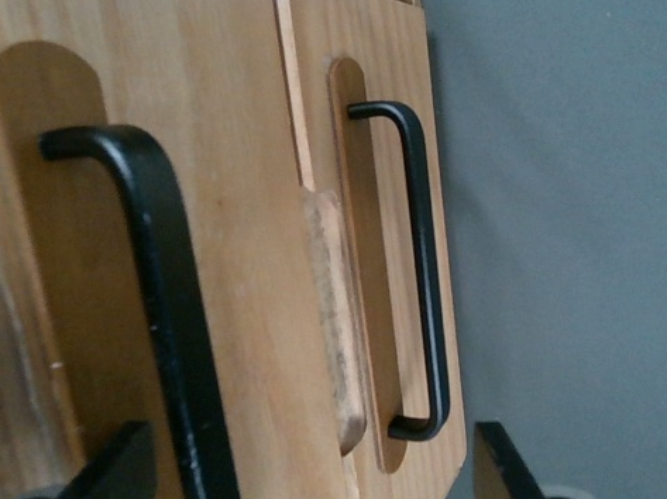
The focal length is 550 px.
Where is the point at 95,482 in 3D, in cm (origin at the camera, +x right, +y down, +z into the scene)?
(-5.0, 4.9, 11.4)

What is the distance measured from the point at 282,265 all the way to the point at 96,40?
0.10 meters

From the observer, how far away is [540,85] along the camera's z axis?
12.70 inches

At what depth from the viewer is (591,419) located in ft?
1.17

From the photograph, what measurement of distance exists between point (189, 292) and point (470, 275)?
0.28 m

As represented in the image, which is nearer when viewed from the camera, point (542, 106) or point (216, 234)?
point (216, 234)

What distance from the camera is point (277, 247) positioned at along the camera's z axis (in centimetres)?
21.1

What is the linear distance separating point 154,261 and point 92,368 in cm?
3.6

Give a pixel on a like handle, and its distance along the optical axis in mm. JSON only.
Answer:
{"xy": [420, 274], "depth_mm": 262}

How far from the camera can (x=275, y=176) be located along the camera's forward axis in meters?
0.21

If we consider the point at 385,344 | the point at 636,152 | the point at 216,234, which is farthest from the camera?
the point at 636,152

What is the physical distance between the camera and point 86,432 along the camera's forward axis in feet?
0.43

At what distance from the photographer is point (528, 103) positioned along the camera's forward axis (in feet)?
1.08

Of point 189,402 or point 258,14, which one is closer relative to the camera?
point 189,402

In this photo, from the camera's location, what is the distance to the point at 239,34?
197mm

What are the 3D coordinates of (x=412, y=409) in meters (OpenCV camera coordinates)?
(0.043, 0.088, 0.297)

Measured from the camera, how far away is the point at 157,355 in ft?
0.41

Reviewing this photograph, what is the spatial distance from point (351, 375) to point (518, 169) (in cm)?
17.5
